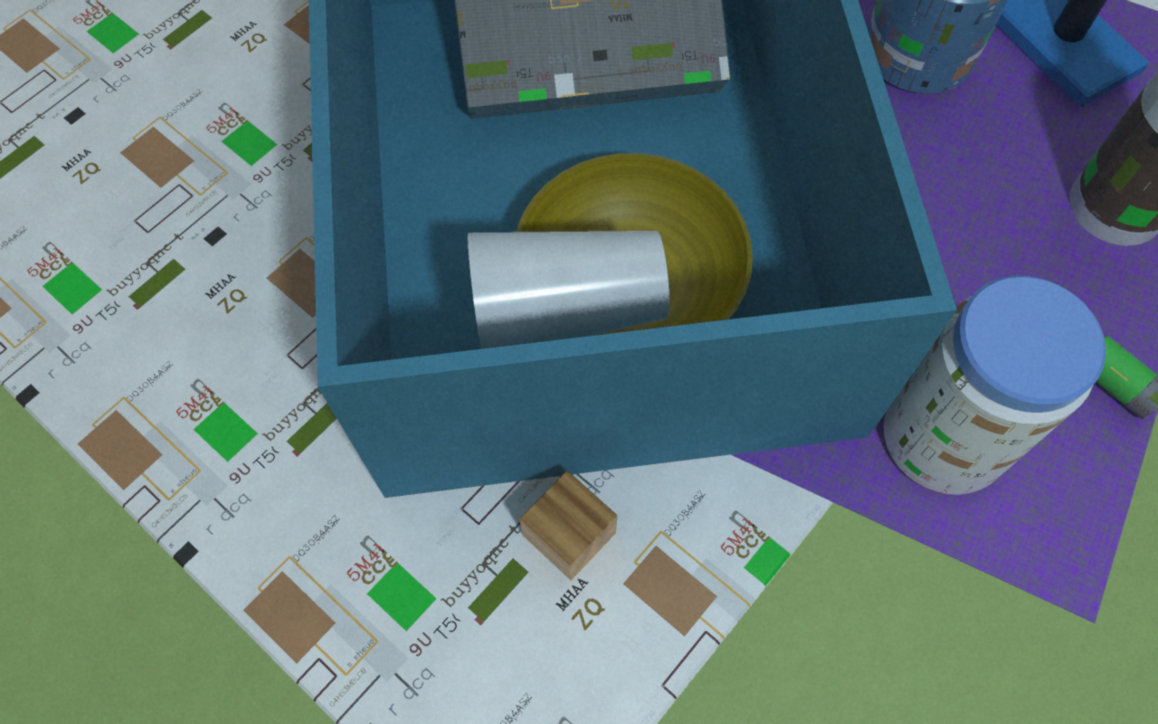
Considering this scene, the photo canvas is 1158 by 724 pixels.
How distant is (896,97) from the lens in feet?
2.454

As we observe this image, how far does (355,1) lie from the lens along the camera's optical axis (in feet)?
2.273

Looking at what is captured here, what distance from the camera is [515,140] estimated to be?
731mm

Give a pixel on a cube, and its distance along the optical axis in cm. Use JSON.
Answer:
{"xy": [569, 525], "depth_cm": 57.7}

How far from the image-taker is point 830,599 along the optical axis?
1436 mm

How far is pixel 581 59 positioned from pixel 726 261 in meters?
0.176

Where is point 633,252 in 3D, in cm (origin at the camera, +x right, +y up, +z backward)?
(3.1, 6.1, -57.4)

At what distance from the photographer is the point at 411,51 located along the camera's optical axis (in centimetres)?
76.6

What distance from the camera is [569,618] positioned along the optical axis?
0.594m

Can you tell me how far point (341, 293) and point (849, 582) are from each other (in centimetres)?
111.6

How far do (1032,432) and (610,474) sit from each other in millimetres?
240

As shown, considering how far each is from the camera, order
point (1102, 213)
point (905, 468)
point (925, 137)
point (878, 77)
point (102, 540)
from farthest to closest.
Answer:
1. point (102, 540)
2. point (925, 137)
3. point (1102, 213)
4. point (905, 468)
5. point (878, 77)

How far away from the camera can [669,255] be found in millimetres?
686

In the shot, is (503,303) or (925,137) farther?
(925,137)

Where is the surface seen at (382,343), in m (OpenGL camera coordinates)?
(-0.120, 0.011, -0.627)

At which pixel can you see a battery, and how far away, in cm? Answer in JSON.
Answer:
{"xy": [1129, 380], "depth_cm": 62.7}

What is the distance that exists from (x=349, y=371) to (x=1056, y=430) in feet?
1.433

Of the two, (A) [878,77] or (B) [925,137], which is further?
(B) [925,137]

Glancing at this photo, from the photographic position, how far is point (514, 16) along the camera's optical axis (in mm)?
701
